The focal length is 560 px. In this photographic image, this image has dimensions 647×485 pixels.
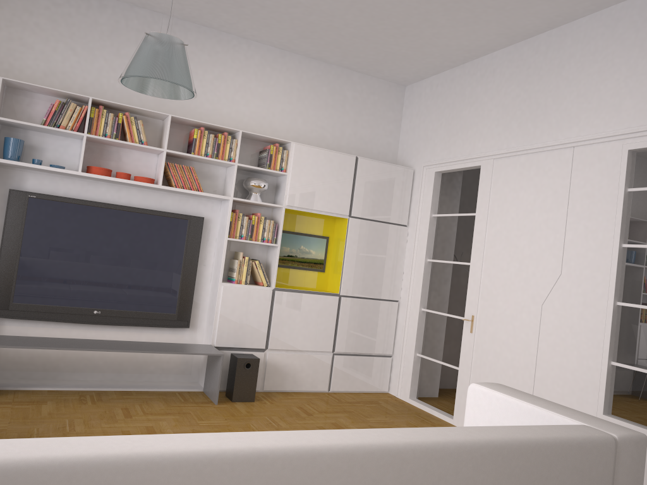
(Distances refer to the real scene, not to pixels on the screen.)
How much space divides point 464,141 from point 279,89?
1987mm

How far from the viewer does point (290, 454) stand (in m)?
1.44

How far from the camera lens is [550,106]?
4607 mm

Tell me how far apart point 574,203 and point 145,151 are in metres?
3.73

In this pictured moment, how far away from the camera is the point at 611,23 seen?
4.18 m

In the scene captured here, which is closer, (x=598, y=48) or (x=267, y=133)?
(x=598, y=48)

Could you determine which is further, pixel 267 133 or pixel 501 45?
pixel 267 133

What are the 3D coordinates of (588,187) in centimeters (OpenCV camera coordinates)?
(197, -32, 417)

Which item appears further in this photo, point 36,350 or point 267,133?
point 267,133

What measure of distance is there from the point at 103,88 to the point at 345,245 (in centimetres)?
277

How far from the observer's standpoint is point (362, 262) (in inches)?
233

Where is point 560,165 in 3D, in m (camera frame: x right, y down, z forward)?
(1.87, -0.51, 4.43)

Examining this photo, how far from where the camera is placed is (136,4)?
206 inches

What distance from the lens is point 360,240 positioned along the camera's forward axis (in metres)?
5.91

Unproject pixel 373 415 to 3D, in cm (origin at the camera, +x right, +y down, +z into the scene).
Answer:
(45, 168, 509)

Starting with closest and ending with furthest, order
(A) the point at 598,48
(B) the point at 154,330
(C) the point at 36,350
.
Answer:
(A) the point at 598,48 → (C) the point at 36,350 → (B) the point at 154,330

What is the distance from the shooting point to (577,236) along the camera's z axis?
13.8 ft

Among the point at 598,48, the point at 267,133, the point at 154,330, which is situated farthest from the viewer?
the point at 267,133

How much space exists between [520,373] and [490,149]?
6.61 feet

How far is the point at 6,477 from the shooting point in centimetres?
115

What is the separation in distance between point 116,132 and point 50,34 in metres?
1.06

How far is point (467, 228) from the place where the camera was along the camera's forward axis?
6.84 m

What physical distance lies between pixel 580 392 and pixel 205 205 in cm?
363
